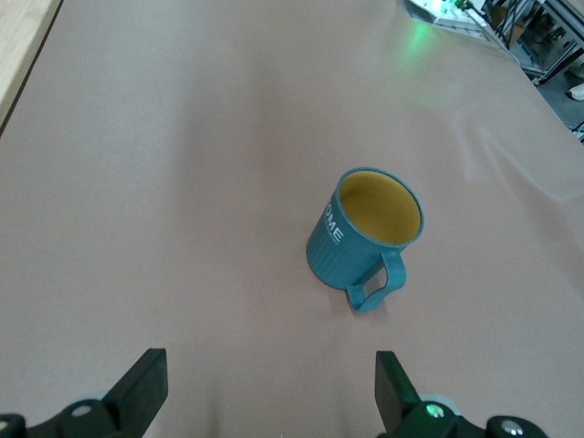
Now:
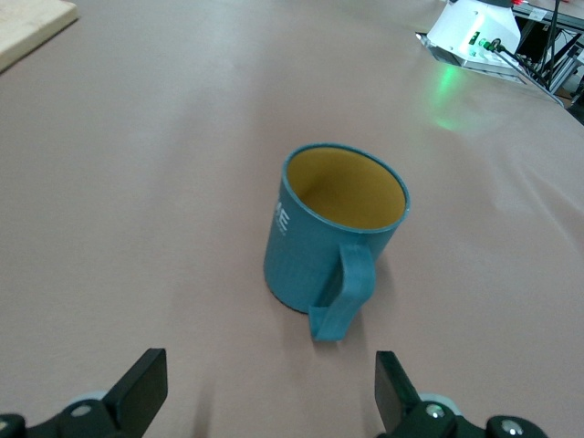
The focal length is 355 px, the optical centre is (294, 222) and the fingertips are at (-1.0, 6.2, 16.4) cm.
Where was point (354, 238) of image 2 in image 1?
[392, 249]
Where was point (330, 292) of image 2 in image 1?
[368, 279]
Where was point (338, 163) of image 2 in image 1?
[369, 180]
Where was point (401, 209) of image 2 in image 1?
[418, 222]
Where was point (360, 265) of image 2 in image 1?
[397, 267]
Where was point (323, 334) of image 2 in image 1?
[364, 307]
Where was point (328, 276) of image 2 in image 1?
[367, 269]
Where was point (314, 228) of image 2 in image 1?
[363, 244]
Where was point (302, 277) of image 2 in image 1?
[346, 270]
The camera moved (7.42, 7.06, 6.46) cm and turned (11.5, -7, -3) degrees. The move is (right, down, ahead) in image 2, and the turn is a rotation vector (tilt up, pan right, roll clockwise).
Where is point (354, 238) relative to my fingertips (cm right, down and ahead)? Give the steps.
Same point in image 1: (392, 249)
Lens distortion: small
Without the rotation = (392, 249) rotated by (-11.5, 7, 3) degrees = (442, 333)
Disparity in y = 333 − 238 = 95 px
Pixels from centre = 333 − 222 = 111 px
Depth = (focal length × move down − pixels from centre × move ahead) / disparity = (355 × 7.06 − 111 × 6.46) / 95 = (2506.3 − 717.06) / 95 = 1789.24 / 95 = 18.8 cm
Right of the camera = (x − centre x) × depth / focal length = (354 − 294) × 18.8 / 355 = 3.2 cm
Down from the camera = (y − centre y) × depth / focal length = (238 − 222) × 18.8 / 355 = 0.8 cm
Offset = (right, down, depth) − fingertips = (3.2, 0.8, 18.8) − (-1.0, 6.2, 16.4) = (4.2, -5.4, 2.4) cm
Between the fingers? no
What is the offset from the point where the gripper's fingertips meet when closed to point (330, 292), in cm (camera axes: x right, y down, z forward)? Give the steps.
Same point in image 1: (368, 279)
Lens distortion: small
Without the rotation = (368, 279) rotated by (-11.5, 7, 3) degrees = (415, 365)
Disparity in x = 415 − 330 = 85 px
Pixels from centre = 415 − 294 = 121 px
Depth = (focal length × move right − pixels from centre × move ahead) / disparity = (355 × 7.42 − 121 × 6.46) / 85 = (2634.1 − 781.66) / 85 = 1852.44 / 85 = 21.8 cm
Right of the camera = (x − centre x) × depth / focal length = (330 − 294) × 21.8 / 355 = 2.2 cm
Down from the camera = (y − centre y) × depth / focal length = (292 − 222) × 21.8 / 355 = 4.3 cm
Offset = (right, down, depth) − fingertips = (2.2, 4.3, 21.8) − (-1.0, 6.2, 16.4) = (3.2, -1.9, 5.4) cm
Between the fingers? no
